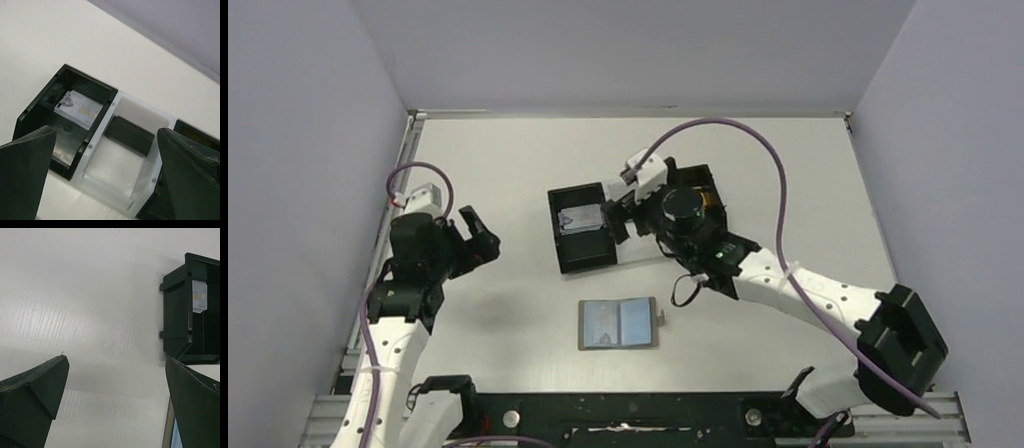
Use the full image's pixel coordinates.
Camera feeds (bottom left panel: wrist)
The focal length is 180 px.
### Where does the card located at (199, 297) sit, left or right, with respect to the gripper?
Right

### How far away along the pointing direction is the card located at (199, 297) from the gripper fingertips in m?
0.21 m

